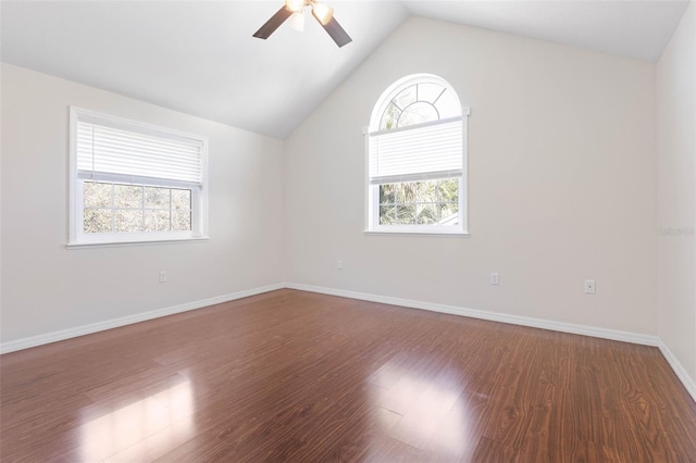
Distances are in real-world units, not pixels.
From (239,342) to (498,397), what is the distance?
2.00 m

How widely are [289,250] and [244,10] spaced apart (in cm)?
311

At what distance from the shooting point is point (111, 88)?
3080 mm

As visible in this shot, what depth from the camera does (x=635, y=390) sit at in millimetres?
1969

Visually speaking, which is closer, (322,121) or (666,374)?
(666,374)

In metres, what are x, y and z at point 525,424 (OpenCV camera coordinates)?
(0.90, 0.98, 1.64)

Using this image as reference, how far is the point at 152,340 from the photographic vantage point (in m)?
2.81

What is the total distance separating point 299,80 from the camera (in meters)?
4.04

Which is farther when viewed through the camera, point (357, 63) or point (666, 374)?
point (357, 63)

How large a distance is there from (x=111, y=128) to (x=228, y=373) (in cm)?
270

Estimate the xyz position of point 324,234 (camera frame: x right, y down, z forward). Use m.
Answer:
(-0.33, 0.04, 4.62)

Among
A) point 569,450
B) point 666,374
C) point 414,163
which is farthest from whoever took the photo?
point 414,163

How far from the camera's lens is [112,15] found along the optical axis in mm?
2514

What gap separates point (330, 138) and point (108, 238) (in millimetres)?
2861

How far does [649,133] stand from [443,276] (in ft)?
7.13

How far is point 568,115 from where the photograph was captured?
9.77 ft

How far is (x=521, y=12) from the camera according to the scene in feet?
9.05

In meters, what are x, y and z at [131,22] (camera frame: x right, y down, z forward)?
(-1.75, -1.69, 2.61)

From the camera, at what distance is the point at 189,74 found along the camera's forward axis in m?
3.28

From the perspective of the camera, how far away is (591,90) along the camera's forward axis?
2877 millimetres

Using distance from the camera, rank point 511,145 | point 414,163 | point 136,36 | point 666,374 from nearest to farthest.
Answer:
1. point 666,374
2. point 136,36
3. point 511,145
4. point 414,163

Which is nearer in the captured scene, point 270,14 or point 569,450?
point 569,450

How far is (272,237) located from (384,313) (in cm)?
216
